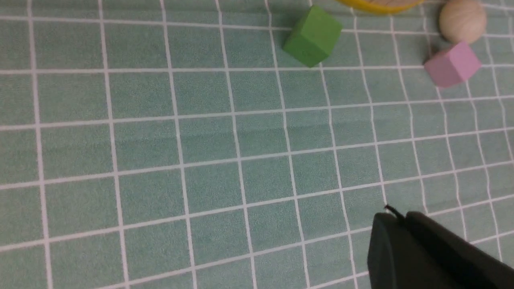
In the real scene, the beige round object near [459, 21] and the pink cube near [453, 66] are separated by 6.2cm, point to point.
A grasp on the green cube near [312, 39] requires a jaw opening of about 3.9cm.
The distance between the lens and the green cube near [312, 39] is 31.3cm.
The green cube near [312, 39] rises 3.4cm from the tabletop.
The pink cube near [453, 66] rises 3.7cm from the tabletop.
